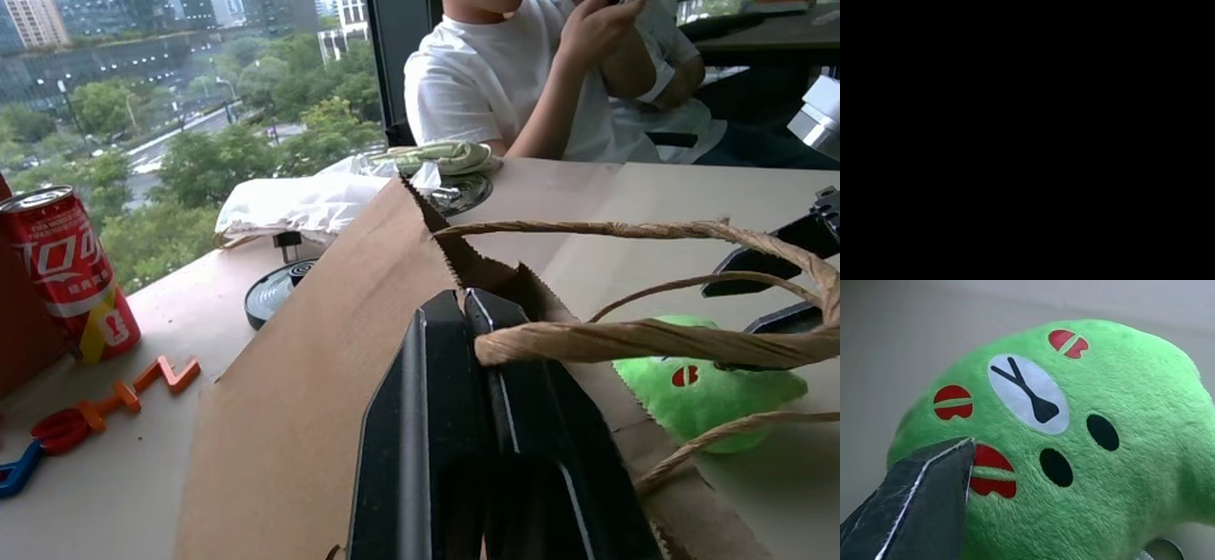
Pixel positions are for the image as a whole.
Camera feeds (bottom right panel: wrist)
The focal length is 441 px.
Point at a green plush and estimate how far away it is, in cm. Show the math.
Pixel: (1066, 459)
Endpoints: (975, 350), (1139, 549)
Apparent size = sqrt((1139 - 975)**2 + (549 - 350)**2) = 258 px
Physical size ~ 7.2 cm
Distance = focal length * physical size / apparent size = 441 * 7.2 / 258 = 12.3 cm
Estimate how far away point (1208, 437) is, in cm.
12.2
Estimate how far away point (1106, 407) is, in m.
0.120
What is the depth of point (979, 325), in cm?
18.9
